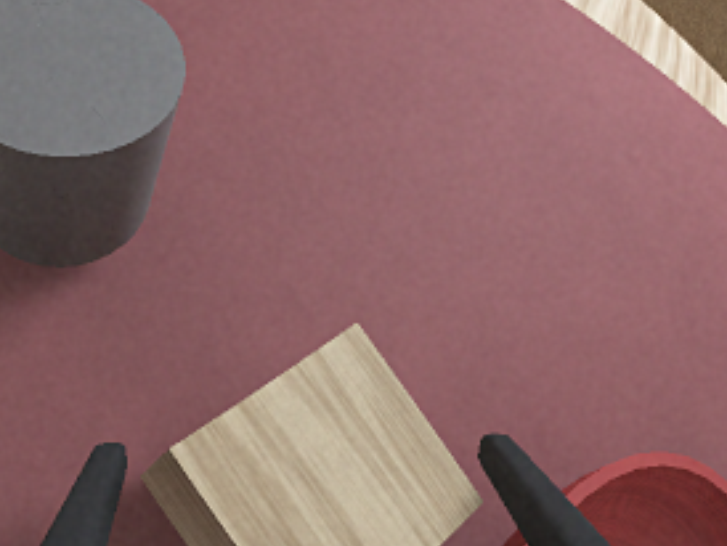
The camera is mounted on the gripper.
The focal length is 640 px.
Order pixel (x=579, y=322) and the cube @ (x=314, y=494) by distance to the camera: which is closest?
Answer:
cube @ (x=314, y=494)
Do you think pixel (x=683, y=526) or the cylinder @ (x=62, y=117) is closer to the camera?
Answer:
cylinder @ (x=62, y=117)
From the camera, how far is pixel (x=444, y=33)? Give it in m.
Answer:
0.210
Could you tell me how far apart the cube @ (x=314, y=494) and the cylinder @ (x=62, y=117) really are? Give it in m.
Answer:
0.070
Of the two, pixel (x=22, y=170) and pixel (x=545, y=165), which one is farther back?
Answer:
pixel (x=545, y=165)
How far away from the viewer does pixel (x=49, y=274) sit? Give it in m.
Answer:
0.120
